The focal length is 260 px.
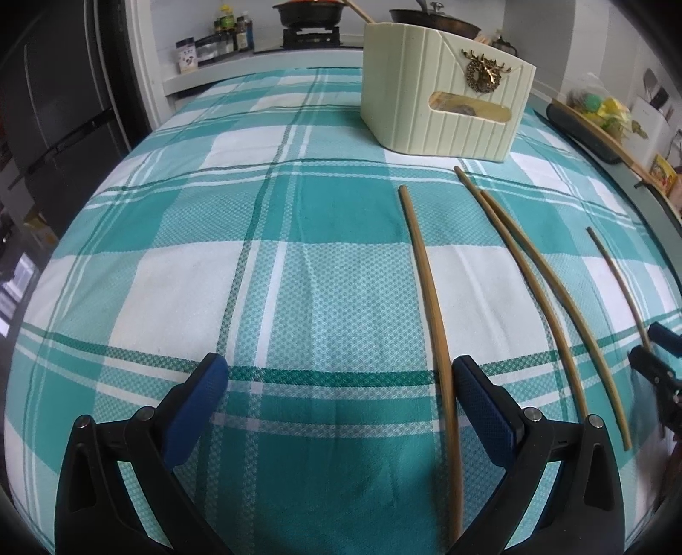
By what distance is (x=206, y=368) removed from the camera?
88mm

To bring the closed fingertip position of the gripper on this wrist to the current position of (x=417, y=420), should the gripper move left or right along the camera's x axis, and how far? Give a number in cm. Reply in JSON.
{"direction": "right", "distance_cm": 3.3}

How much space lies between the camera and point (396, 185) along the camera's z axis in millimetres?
184

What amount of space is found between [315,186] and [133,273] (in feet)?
0.47

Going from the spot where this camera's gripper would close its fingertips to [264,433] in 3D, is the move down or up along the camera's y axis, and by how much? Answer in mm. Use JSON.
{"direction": "down", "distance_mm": 25}

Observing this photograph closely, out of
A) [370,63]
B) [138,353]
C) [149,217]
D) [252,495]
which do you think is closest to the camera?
[252,495]

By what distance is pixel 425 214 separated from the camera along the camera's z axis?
167mm

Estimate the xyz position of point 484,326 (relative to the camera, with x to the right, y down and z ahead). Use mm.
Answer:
(74, 22, 118)

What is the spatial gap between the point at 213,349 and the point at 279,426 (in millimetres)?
47

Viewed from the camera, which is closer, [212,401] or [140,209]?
[212,401]

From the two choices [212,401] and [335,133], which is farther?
[335,133]

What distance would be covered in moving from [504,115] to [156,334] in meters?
0.32

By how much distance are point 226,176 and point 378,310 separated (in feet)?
0.54

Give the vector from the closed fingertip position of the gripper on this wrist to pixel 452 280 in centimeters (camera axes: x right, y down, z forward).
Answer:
(6.2, -3.6, 0.3)

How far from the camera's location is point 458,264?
0.14 m

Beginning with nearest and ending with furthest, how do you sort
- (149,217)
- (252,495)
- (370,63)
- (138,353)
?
(252,495), (138,353), (149,217), (370,63)

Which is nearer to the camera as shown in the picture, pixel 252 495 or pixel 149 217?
pixel 252 495

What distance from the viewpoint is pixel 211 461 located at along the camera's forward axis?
3.16 inches

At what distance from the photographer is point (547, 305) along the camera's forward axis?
0.392ft

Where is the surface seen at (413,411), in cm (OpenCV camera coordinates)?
(3.1, 5.3, 9.6)

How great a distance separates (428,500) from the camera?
0.07m

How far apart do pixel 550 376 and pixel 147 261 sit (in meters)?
0.25

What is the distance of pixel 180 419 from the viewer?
63 millimetres

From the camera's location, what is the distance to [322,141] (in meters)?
0.22

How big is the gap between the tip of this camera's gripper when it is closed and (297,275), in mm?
44

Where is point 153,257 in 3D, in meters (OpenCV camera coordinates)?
(-0.123, -0.017, 0.142)

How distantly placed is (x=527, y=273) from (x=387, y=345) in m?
0.10
